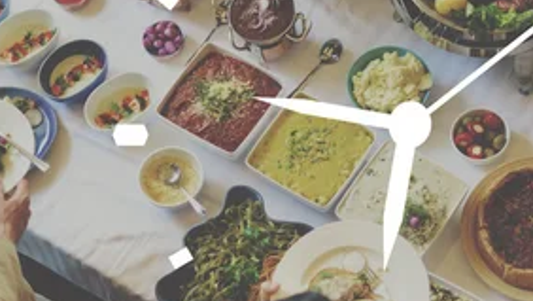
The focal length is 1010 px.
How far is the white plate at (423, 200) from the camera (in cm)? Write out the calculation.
Opposite edges: (359, 172), (444, 227)
Real span across the line of sight ≈ 27.5 cm
Span in the image = √((444 − 359)² + (227 − 172)²) = 101 px
Distance = focal length × real span ÷ span in the image = 1010 × 27.5 ÷ 101 = 275.0 cm
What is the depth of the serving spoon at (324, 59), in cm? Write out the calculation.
Opposite edges: (333, 37), (293, 96)
Real span across the line of sight ≈ 21.0 cm
Span in the image = √((333 − 293)² + (96 − 37)²) = 71 px
Distance = focal length × real span ÷ span in the image = 1010 × 21.0 ÷ 71 = 298.7 cm
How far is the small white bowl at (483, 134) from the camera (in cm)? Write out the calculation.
Opposite edges: (450, 136), (508, 136)
Real span across the line of sight ≈ 16.2 cm
Span in the image = 508 − 450 = 58 px
Distance = focal length × real span ÷ span in the image = 1010 × 16.2 ÷ 58 = 282.1 cm
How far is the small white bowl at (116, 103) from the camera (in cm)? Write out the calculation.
Opposite edges: (84, 119), (149, 82)
Real span across the line of sight ≈ 21.7 cm
Span in the image = √((149 − 84)² + (119 − 82)²) = 75 px
Distance = focal length × real span ÷ span in the image = 1010 × 21.7 ÷ 75 = 292.2 cm
